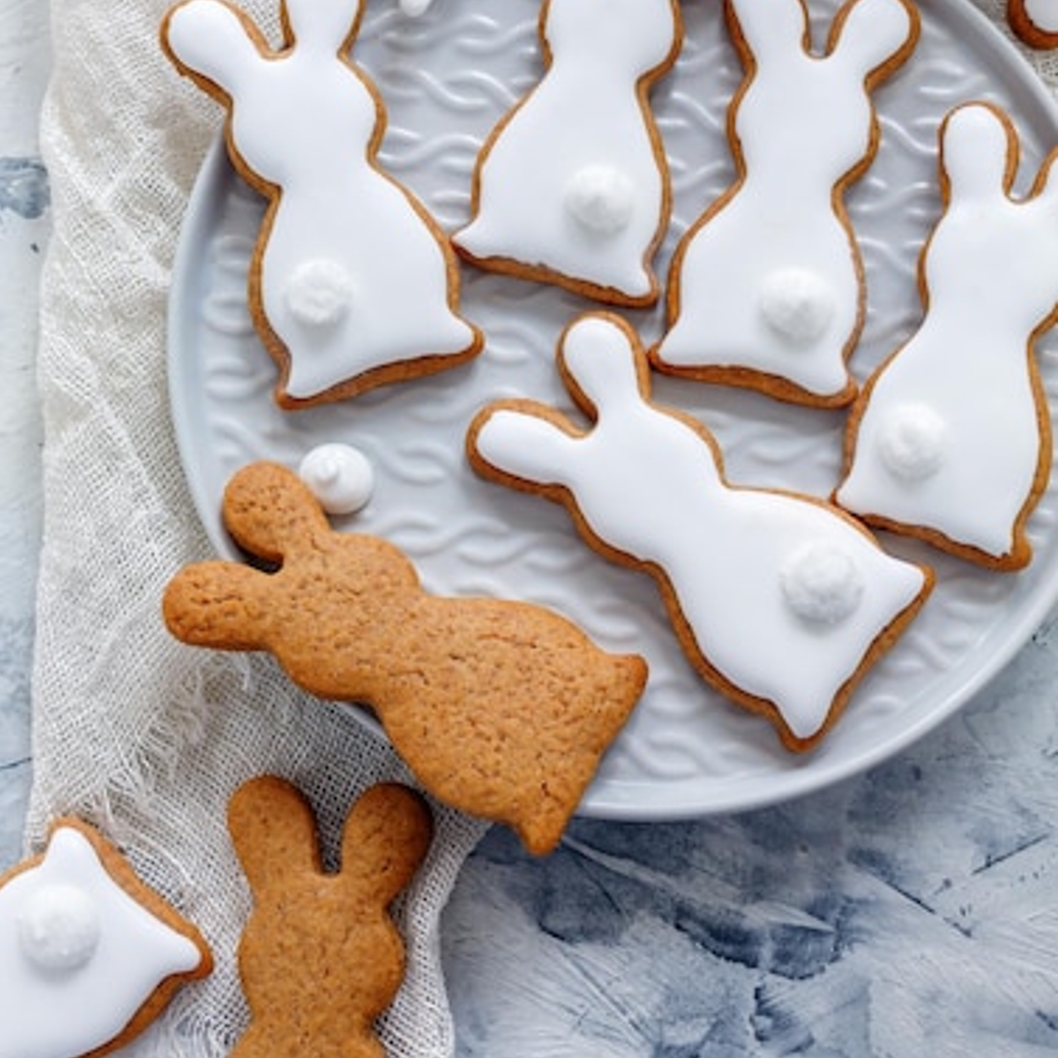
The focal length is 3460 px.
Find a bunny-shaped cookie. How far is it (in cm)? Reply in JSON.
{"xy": [416, 658], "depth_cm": 76.3}
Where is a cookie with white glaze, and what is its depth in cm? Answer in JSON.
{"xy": [705, 534], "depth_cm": 77.1}
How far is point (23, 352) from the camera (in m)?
0.833
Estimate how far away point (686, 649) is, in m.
0.777
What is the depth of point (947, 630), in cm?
78.1
